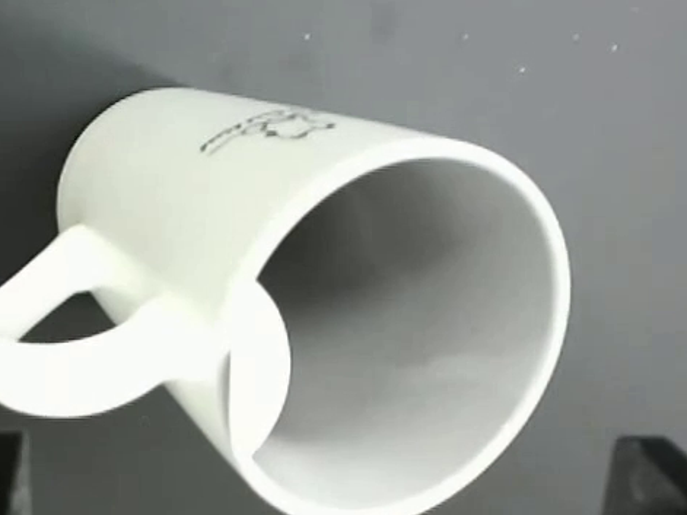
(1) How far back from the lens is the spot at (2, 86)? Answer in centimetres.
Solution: Roughly 29.2 cm from the viewpoint.
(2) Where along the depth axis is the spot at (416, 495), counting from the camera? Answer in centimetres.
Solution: Approximately 24.0 cm.
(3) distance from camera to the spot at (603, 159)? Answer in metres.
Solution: 0.422 m or so.
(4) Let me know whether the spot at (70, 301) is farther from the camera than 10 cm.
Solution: yes
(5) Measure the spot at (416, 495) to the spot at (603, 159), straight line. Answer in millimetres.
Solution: Looks like 215 mm.
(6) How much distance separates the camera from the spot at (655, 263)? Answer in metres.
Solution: It's 0.453 m away.
